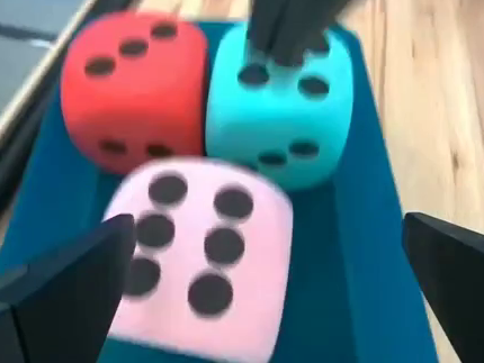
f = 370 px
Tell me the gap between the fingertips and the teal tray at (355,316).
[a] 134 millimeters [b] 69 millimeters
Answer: [a] 134 millimeters
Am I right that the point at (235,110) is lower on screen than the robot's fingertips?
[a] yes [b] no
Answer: [b] no
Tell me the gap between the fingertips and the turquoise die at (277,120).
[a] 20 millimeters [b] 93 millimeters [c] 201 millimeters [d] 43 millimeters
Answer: [b] 93 millimeters
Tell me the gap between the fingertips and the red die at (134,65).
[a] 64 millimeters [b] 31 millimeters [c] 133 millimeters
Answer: [c] 133 millimeters
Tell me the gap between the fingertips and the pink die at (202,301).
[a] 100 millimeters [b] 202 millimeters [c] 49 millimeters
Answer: [c] 49 millimeters
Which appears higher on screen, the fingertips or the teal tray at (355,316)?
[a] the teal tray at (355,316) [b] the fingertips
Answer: [b] the fingertips
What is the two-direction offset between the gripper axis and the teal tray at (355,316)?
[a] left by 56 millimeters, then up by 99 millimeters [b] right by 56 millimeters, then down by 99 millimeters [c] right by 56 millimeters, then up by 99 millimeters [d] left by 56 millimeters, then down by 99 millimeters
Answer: [b] right by 56 millimeters, then down by 99 millimeters
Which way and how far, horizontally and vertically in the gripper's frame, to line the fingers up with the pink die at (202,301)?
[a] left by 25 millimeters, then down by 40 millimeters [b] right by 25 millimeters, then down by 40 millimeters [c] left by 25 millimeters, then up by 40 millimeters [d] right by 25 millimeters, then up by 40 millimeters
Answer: [a] left by 25 millimeters, then down by 40 millimeters
